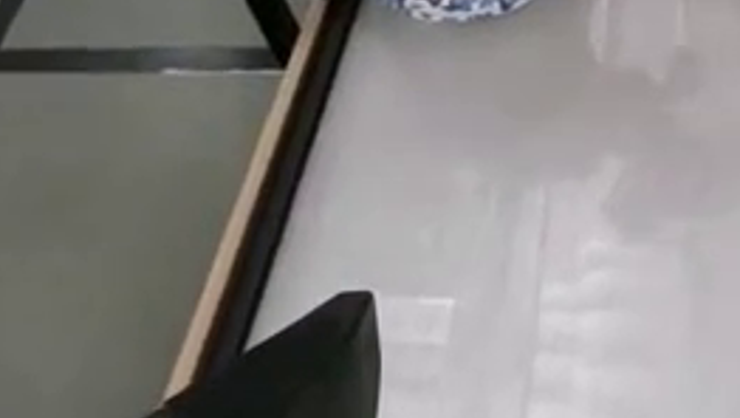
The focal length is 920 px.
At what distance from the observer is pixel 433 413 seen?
22.04 inches

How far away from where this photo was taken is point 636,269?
1.867 ft

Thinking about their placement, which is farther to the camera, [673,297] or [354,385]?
[673,297]

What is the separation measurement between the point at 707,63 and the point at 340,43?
0.957 feet

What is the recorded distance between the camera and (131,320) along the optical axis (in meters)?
1.770

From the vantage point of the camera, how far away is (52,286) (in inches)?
73.68

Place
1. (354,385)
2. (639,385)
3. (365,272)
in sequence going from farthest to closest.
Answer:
(365,272) → (639,385) → (354,385)

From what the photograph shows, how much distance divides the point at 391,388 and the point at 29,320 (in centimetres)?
142.7

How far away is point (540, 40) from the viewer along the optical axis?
0.701 metres

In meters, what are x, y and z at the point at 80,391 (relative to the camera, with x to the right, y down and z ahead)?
(-0.503, 0.322, 1.719)

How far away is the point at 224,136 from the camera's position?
1.952 m

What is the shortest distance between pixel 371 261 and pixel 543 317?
0.129m

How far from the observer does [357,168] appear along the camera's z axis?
0.685 meters

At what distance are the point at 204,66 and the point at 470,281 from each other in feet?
5.220

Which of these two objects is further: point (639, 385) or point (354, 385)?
point (639, 385)

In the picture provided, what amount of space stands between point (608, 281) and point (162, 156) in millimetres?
1525

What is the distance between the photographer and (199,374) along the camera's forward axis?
2.009 feet

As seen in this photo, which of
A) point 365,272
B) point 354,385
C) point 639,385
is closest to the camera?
point 354,385

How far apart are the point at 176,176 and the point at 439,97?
4.294ft

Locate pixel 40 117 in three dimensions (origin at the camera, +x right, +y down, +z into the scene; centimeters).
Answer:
(-72.1, -20.6, 215.4)

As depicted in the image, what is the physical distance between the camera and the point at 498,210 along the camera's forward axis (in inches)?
24.67

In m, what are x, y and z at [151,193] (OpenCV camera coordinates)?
(-0.432, -0.032, 1.930)
